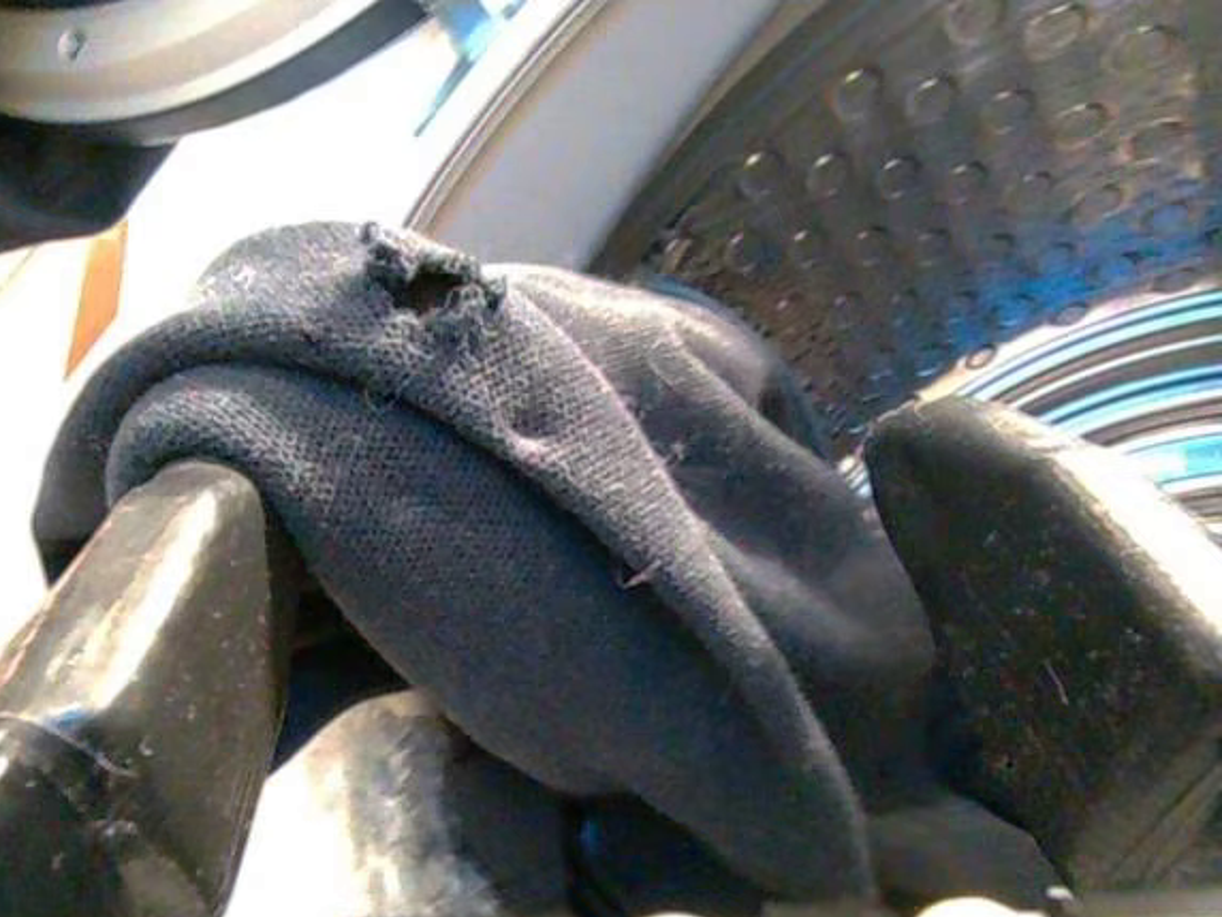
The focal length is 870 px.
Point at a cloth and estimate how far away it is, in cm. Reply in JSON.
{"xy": [526, 469], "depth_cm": 8.1}
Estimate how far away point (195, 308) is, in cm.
8.4
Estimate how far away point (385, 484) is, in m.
0.08
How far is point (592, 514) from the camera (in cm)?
8.2
